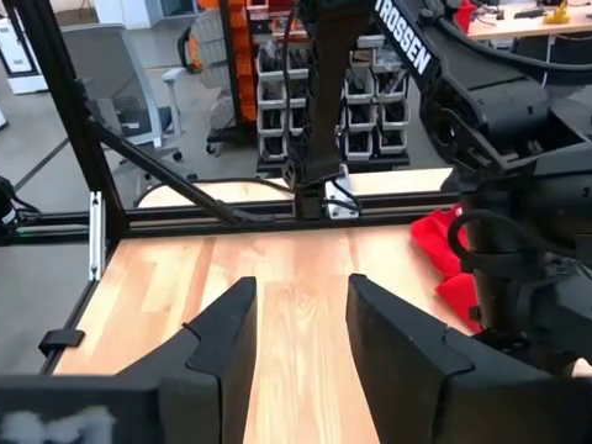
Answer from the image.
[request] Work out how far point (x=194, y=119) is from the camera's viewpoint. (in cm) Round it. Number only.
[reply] 340
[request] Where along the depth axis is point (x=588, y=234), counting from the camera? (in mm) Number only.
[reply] 238
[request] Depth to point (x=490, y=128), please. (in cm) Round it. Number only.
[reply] 28
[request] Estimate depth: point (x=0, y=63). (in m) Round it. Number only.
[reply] 4.51
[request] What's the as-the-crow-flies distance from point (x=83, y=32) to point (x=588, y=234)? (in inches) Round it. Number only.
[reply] 97
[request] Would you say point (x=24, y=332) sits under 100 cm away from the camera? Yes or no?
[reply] yes
